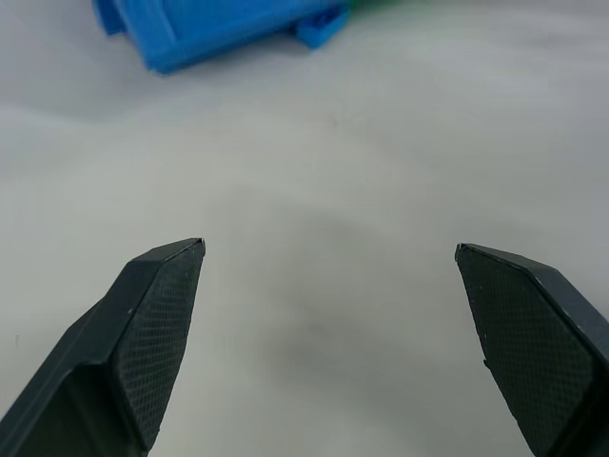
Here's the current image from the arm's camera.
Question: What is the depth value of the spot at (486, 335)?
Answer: 85mm

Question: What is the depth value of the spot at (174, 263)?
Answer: 79mm

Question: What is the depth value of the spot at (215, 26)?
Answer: 167mm

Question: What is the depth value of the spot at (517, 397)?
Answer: 72mm

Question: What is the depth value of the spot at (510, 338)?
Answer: 75mm

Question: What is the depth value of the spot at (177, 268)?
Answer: 80mm

